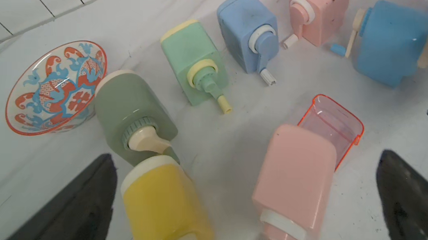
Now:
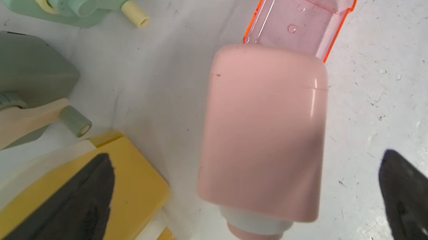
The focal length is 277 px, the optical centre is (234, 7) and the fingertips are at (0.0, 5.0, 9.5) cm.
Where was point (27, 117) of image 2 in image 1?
[156, 139]
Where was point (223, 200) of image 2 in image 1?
[270, 205]
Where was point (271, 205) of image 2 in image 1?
[297, 217]
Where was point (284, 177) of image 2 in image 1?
[306, 202]
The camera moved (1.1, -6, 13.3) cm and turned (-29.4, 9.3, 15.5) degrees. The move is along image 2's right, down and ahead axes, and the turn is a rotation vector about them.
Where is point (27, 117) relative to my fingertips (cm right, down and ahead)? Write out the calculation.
In image 1: (156, 139)
Lens distortion: small
Corrected for the turn = (156, 139) rotated by (29.4, -9.3, -15.5) degrees = (135, 12)
Shift in x = 135 − 27 = 108 px
Pixels from centre = 135 − 234 = -99 px
Depth = (focal length × move right − pixels from centre × move ahead) ÷ shift = (277 × 1.1 − (-99) × 13.3) ÷ 108 = (304.7 − (-1316.7)) ÷ 108 = 1621.4 ÷ 108 = 15.0 cm
Right of the camera ≈ -11.3 cm
Down from the camera ≈ 5.6 cm
Offset = (right, down, depth) − fingertips = (-11.3, 5.6, 15.0) − (0.0, 5.0, 9.5) = (-11.3, 0.6, 5.5) cm
Would the fingertips close on that exact spot? no
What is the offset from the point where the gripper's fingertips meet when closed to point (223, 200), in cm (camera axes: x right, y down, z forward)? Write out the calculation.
In image 1: (270, 205)
Lens distortion: small
Corrected for the turn = (270, 205) rotated by (29.4, -9.3, -15.5) degrees = (247, 29)
Shift in y = 29 − 200 = -171 px
Pixels from centre = 29 − 7 = 22 px
Depth = (focal length × move down − pixels from centre × move ahead) ÷ shift = (277 × (-6) − 22 × 13.3) ÷ (-171) = (-1662 − 292.6) ÷ (-171) = -1954.6 ÷ (-171) = 11.4 cm
Right of the camera ≈ -0.5 cm
Down from the camera ≈ 7.5 cm
Offset = (right, down, depth) − fingertips = (-0.5, 7.5, 11.4) − (0.0, 5.0, 9.5) = (-0.5, 2.5, 1.9) cm
Would the fingertips close on that exact spot? no
